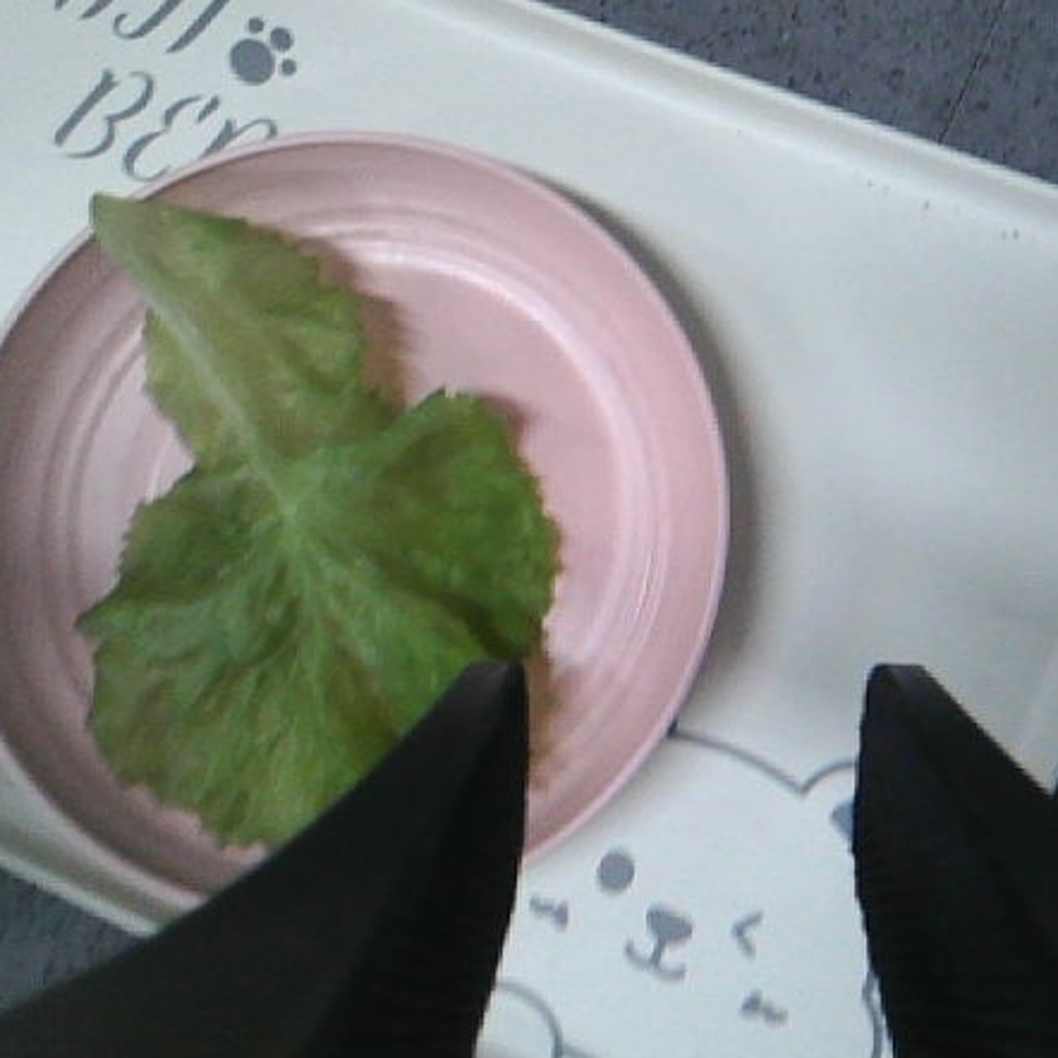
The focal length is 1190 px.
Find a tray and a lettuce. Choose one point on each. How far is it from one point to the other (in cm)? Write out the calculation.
Tray: pixel (963, 355), depth: about 30.3 cm
Lettuce: pixel (350, 546), depth: about 28.8 cm
Offset across the image: about 15.9 cm
Depth offset = 30.3 - 28.8 = 1.5 cm
Distance = sqrt(offset across the image^2 + depth offset^2) = sqrt(15.9^2 + 1.5^2) = 16.0 cm
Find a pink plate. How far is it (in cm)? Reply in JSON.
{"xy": [511, 302], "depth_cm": 31.5}
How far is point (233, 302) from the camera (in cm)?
29.4
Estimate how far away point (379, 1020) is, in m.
0.068
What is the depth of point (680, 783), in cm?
29.6
